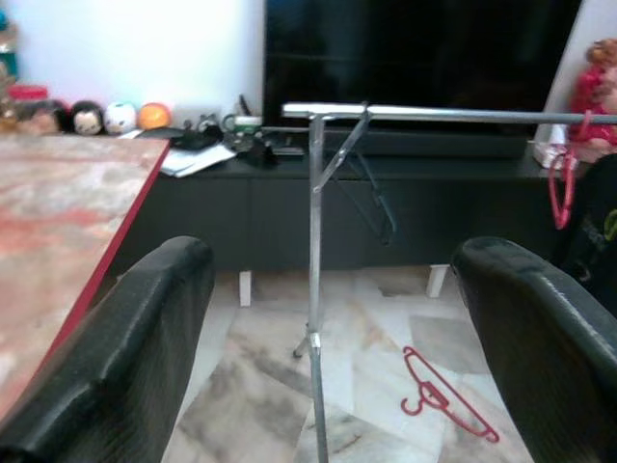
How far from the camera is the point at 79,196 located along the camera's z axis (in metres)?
0.495

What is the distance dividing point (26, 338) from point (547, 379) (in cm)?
32.4

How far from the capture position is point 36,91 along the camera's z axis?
1.074 m

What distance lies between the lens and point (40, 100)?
1.087 m

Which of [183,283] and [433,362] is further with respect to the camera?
[433,362]

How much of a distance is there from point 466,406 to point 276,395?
53.8 centimetres

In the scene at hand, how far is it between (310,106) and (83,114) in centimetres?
87.0

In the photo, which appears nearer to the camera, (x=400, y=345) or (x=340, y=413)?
(x=340, y=413)

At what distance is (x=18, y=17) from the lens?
113.0 cm

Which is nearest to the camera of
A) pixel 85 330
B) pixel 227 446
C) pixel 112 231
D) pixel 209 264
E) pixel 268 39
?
pixel 85 330

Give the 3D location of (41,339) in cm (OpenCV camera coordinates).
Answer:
(-19.0, 7.6, 27.6)

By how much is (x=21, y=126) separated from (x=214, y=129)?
0.537 m

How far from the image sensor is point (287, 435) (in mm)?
987

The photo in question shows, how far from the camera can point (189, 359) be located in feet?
0.285

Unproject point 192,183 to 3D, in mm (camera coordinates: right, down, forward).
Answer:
(-315, -125, 1042)

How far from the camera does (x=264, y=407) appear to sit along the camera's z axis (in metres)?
1.050

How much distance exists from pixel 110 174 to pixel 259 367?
787mm

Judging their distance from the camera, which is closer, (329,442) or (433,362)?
(329,442)

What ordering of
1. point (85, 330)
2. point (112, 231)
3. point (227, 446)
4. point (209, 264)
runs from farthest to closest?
point (227, 446)
point (112, 231)
point (209, 264)
point (85, 330)

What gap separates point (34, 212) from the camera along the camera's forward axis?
447 mm

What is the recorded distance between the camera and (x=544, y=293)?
70 mm

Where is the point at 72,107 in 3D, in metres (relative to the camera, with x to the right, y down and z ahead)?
(-0.750, -0.388, 1.229)

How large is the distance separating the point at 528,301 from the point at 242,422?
42.29 inches
